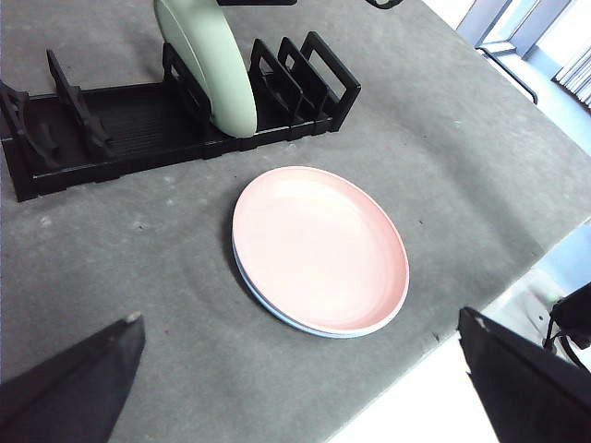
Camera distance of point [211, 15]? 35.6 cm
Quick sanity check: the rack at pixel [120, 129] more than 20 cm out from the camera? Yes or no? yes
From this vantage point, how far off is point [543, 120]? 87.0 cm
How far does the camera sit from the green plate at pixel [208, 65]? 37.8 cm
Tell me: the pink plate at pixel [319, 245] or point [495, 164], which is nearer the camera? the pink plate at pixel [319, 245]
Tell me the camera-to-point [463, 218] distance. 59.6 cm
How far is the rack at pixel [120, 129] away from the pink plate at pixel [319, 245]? 25.5 cm
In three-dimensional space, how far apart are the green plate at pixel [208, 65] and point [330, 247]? 22.6 cm
